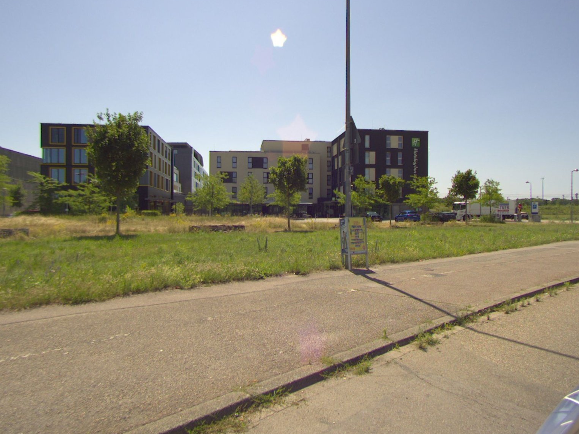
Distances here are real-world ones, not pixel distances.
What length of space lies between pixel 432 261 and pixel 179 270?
24.1ft

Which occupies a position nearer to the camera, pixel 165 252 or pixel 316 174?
pixel 165 252

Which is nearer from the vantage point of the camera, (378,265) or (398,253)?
(378,265)

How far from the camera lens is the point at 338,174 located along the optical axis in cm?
7788

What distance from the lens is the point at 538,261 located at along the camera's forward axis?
1106cm

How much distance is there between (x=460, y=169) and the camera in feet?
139

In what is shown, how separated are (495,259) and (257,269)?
766cm

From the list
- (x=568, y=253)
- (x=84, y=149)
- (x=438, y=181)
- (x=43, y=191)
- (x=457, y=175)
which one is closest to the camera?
(x=568, y=253)

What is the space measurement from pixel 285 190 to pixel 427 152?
52810mm

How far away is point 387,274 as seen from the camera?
28.3 feet

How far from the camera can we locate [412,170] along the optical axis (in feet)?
236

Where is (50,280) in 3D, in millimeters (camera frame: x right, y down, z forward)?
(-3950, 1017, 6063)

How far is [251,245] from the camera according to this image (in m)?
13.3

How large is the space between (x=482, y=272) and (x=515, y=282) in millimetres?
1113

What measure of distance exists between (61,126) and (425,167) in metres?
65.6

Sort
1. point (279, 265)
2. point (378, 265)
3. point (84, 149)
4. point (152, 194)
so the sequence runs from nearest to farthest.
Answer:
point (279, 265) → point (378, 265) → point (84, 149) → point (152, 194)

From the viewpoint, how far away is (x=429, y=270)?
365 inches

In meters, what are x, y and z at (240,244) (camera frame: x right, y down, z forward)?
(-1.85, 0.99, 14.10)

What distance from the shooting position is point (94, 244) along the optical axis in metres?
13.1

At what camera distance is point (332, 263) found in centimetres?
927

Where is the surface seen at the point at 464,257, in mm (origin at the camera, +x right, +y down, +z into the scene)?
(5434, 1216, 11978)

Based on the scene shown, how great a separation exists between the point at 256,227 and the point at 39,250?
47.8 feet

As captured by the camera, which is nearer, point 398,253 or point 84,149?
point 398,253
